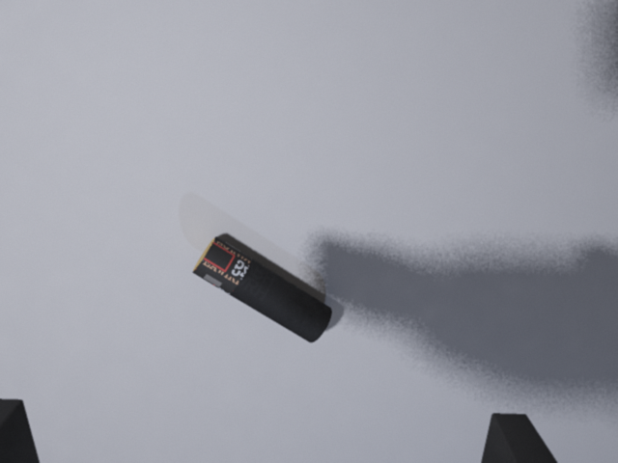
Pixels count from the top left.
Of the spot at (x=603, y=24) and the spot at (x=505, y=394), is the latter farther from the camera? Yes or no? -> yes
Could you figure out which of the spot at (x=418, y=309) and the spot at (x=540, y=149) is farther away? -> the spot at (x=418, y=309)
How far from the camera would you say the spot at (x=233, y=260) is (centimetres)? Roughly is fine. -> 22 centimeters
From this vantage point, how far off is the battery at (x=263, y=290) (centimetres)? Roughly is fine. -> 22 centimeters
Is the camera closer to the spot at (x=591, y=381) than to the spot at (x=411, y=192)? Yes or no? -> no
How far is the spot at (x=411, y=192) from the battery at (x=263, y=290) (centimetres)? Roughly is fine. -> 9 centimeters
